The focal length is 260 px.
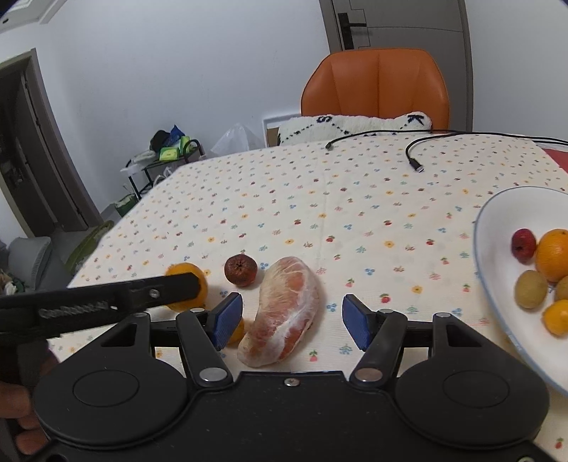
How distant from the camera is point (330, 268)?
0.673 ft

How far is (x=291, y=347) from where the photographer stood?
151mm

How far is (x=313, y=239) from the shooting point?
23.7 cm

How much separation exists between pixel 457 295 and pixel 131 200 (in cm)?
220.0

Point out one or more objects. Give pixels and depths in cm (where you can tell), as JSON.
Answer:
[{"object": "dark red wrinkly fruit", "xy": [240, 270], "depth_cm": 20.0}, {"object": "cream tablecloth", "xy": [320, 199], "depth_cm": 28.9}, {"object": "orange chair", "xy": [376, 82], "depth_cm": 70.8}, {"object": "fluffy white cushion", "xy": [355, 126]}, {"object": "peeled grapefruit segment", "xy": [284, 313], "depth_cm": 15.9}, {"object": "white bowl", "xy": [497, 270], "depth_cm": 14.3}]

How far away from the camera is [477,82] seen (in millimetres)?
1095

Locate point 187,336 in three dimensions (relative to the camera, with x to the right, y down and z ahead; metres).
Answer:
(-0.032, 0.031, 0.073)

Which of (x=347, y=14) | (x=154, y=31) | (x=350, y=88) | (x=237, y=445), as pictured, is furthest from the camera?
(x=154, y=31)

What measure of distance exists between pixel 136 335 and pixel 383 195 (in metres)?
0.26

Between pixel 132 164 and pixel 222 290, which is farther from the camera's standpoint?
pixel 132 164

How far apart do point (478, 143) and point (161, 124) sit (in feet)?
6.53

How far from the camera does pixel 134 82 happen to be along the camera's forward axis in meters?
1.48

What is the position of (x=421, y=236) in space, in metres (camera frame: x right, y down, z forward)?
(0.112, 0.002, 0.210)

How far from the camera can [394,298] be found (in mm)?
169

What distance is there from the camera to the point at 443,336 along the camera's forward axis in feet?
0.23

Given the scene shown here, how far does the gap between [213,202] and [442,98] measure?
634 mm

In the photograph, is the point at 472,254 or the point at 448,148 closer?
the point at 472,254

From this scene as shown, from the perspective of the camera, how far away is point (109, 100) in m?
1.58
